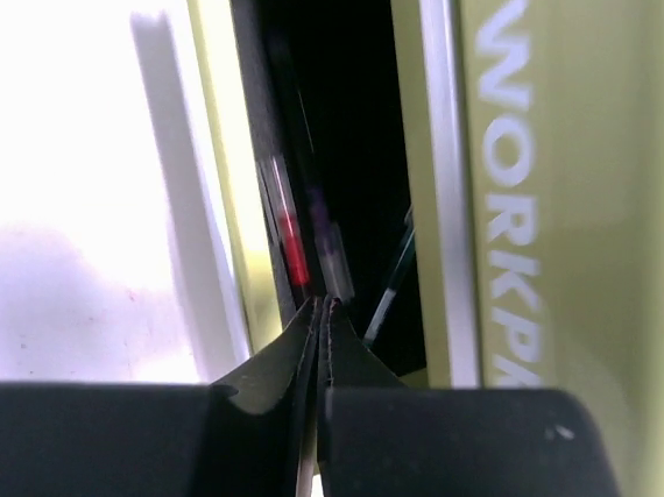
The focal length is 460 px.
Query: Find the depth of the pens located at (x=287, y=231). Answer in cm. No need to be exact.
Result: ~23 centimeters.
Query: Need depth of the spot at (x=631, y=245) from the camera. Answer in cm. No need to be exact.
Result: ~9 centimeters.
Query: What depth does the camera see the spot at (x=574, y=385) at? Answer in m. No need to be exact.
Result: ~0.11 meters.
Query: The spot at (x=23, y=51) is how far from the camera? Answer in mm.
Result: ~201 millimeters.
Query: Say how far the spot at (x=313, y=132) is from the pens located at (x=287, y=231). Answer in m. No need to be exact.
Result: ~0.05 meters.
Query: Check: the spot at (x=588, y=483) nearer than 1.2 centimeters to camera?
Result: No.
